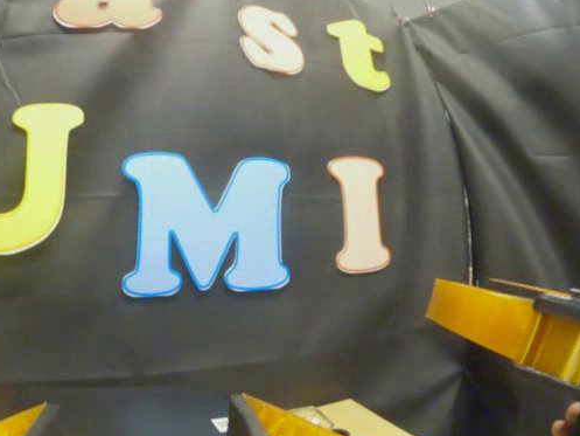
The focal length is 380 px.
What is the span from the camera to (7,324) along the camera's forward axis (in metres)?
0.513

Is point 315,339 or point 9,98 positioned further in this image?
point 315,339

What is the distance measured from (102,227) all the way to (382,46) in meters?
1.049

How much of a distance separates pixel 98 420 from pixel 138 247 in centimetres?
37.8

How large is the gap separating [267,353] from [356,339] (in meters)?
0.261

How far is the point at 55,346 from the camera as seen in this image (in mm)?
559

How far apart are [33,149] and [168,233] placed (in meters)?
0.329

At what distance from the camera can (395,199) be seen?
3.368ft

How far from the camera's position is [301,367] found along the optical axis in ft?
2.755

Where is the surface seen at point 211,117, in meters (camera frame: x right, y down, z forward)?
(-0.157, -0.249, 0.780)

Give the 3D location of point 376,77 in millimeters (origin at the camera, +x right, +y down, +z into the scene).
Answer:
(303, -469, 1065)

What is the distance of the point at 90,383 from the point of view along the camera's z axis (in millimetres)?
588

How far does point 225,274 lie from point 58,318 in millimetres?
353

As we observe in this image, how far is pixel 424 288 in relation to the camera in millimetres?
1059

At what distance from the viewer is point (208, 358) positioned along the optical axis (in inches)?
28.39

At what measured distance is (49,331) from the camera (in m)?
0.557

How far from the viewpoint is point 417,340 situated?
3.418ft

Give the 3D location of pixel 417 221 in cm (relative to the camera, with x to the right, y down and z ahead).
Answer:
(38.1, 0.6, 105.7)

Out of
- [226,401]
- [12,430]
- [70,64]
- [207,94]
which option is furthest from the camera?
[207,94]

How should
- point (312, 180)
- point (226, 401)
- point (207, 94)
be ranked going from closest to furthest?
point (226, 401), point (207, 94), point (312, 180)

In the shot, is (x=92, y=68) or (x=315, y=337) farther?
(x=315, y=337)

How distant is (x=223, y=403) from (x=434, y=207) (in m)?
0.865

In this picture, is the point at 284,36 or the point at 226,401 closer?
the point at 226,401
